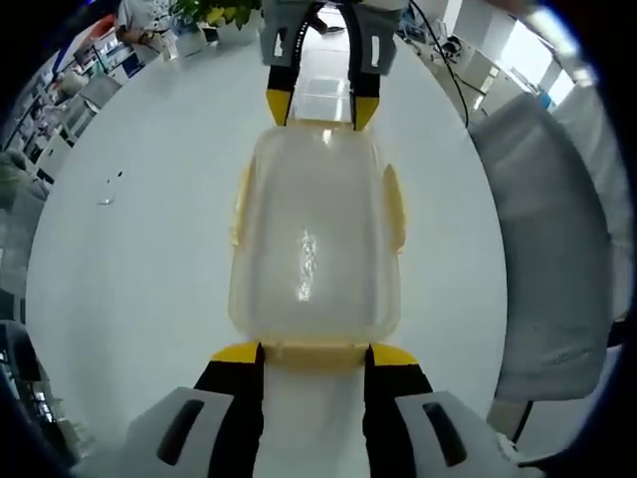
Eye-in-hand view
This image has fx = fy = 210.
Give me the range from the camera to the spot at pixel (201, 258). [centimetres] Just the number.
19
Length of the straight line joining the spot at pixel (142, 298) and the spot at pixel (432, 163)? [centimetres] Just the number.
39
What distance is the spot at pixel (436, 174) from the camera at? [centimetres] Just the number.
23
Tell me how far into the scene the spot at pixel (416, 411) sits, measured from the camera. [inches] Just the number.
2
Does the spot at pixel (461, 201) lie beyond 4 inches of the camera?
Yes.
